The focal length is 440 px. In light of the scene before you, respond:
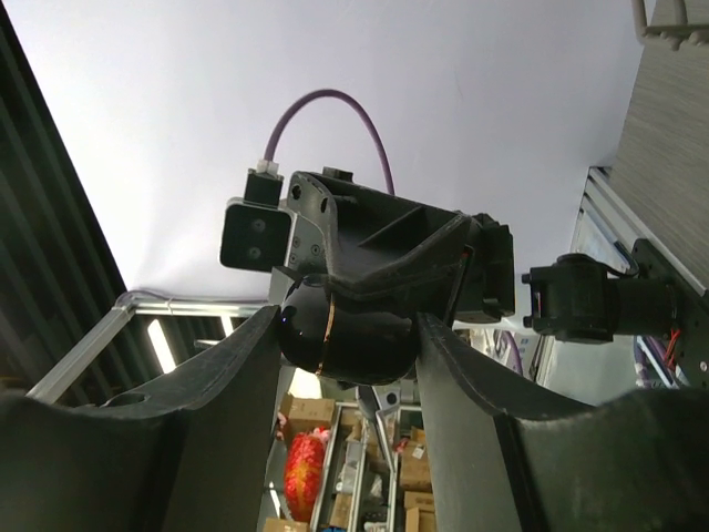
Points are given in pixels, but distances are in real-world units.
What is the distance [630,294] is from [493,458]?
0.462 meters

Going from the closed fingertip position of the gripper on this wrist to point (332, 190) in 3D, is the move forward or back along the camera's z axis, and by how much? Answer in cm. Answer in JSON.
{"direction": "forward", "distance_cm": 7.0}

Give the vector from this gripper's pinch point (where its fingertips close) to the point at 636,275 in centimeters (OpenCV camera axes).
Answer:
(32.9, -0.7, 35.1)

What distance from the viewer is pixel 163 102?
0.714m

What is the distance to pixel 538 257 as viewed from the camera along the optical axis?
0.787 meters

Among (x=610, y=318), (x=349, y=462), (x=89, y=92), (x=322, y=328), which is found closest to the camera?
(x=322, y=328)

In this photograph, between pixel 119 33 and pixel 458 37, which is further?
pixel 119 33

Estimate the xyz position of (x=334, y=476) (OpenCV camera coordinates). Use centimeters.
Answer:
(-20.2, 192.0, 393.9)

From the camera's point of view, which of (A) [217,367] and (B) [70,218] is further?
(B) [70,218]

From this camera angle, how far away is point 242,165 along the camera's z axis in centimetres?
75.9

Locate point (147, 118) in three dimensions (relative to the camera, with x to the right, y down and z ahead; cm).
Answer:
(-35.4, -25.1, 73.2)

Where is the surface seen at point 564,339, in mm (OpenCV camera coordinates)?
(216, 77, 447)

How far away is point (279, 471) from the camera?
13.665 feet

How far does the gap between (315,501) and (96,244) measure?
282.5cm

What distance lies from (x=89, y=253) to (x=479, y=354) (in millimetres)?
2544

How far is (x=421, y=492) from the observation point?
12.409ft

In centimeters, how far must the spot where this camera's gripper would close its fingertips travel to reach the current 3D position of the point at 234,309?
79.4

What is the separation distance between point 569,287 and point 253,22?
0.565m

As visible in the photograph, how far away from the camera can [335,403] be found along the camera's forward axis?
4.231m

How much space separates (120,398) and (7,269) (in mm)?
2406

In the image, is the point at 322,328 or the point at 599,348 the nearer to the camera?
the point at 322,328

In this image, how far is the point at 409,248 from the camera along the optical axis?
18.4cm

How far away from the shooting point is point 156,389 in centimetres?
7.6

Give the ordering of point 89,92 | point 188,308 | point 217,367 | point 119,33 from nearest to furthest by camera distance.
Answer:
point 217,367 < point 119,33 < point 89,92 < point 188,308

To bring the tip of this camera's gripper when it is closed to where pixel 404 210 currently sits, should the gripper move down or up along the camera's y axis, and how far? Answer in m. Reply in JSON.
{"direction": "up", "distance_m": 0.045}

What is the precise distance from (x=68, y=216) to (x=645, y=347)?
2413 millimetres

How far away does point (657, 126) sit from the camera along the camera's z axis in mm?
497
